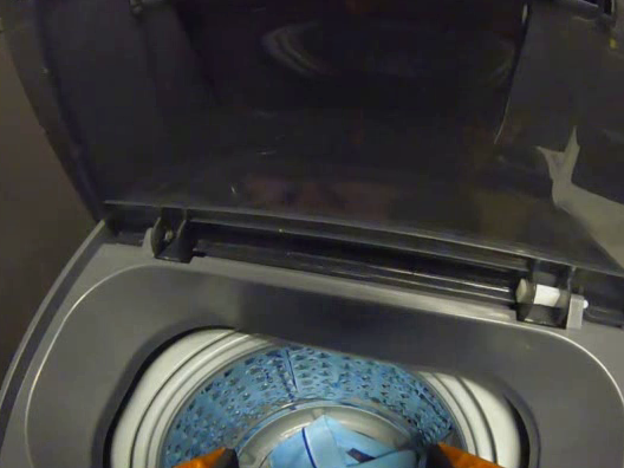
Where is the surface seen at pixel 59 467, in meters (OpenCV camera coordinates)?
(-0.156, 0.147, 0.151)

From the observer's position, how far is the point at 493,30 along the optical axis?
0.128 metres

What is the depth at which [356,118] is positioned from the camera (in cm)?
17.7

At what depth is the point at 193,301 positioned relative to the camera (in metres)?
0.252

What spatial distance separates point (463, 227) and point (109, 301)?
0.229 metres

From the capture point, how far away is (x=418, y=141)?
6.93 inches

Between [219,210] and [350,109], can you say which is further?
[219,210]

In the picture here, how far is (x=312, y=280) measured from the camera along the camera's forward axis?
8.70 inches

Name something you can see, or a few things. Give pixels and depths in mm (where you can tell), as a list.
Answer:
- lid (382, 97): 167 mm
- washing machine (323, 316)

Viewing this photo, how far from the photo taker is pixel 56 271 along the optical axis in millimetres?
278

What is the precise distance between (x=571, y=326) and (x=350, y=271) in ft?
0.458

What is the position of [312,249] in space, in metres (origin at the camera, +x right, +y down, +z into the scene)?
(0.000, 0.011, 0.235)

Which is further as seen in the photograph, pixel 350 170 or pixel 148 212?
pixel 148 212

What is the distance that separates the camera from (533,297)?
192 millimetres

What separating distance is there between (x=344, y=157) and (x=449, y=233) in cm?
7.4

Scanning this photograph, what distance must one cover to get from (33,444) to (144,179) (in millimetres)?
199

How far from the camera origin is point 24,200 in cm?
24.0

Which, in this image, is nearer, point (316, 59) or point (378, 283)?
point (316, 59)
